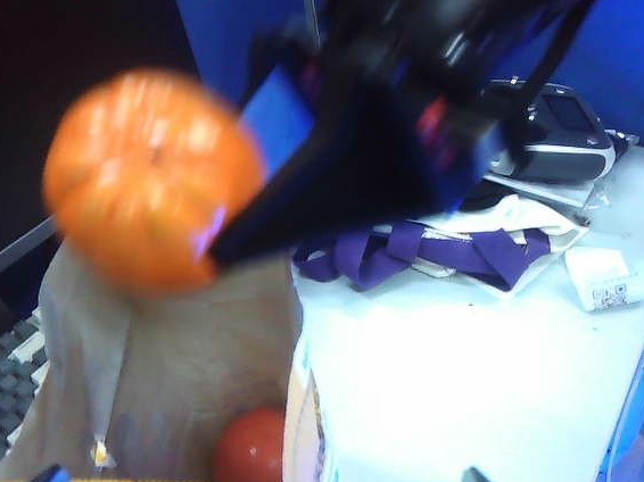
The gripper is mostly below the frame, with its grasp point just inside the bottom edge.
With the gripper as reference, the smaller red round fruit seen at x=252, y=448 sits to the left.
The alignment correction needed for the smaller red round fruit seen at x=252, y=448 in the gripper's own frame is 1.4 inches left and 8.1 inches down.
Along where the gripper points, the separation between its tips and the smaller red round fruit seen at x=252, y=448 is 7.5 inches.
